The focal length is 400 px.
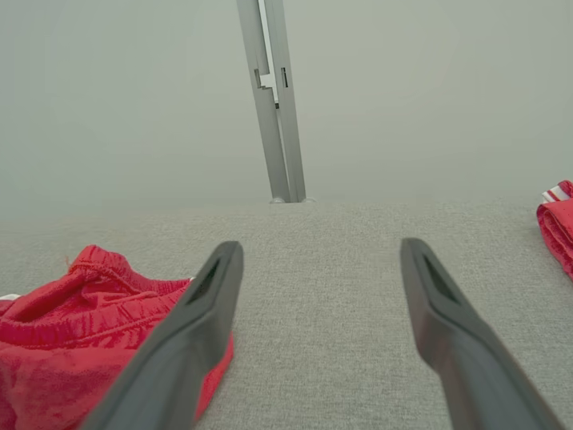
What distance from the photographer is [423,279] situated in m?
0.09

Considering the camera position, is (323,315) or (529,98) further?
(529,98)

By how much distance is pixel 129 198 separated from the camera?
3.080ft

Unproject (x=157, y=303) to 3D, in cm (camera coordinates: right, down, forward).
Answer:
(-8.4, 5.8, 26.3)

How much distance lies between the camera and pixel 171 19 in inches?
29.25

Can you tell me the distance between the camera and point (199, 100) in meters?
0.80

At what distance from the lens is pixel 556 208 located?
1.115 ft

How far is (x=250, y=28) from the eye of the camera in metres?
0.72

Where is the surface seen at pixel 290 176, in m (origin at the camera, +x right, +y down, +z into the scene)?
(0.009, -0.080, 0.833)

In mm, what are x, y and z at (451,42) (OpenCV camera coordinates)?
(282, -294, 659)

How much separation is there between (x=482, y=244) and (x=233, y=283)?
1.066 ft

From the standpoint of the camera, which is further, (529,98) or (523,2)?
(529,98)

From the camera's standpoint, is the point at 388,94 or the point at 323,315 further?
the point at 388,94

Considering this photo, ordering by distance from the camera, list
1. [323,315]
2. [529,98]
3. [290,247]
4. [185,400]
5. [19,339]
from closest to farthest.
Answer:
[185,400] < [19,339] < [323,315] < [290,247] < [529,98]

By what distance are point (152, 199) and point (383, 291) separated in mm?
733

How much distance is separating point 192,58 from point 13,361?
0.68m

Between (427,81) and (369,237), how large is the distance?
0.43 meters

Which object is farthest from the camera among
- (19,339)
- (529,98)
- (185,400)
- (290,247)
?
(529,98)

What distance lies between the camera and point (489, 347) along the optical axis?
7.1 cm

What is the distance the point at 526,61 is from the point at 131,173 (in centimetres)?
81.8

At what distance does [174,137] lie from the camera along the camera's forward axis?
0.85 m

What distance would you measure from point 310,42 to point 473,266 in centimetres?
52.5

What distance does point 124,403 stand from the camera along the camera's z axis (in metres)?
0.06
